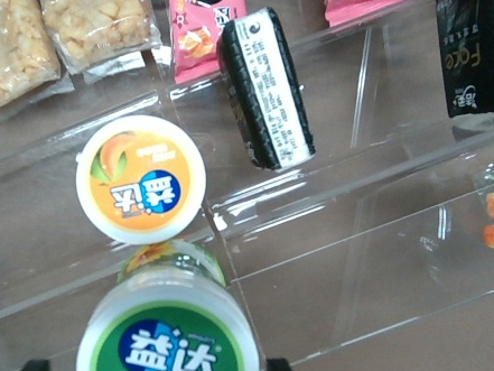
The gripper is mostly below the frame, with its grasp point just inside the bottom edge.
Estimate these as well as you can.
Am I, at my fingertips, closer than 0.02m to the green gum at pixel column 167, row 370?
no
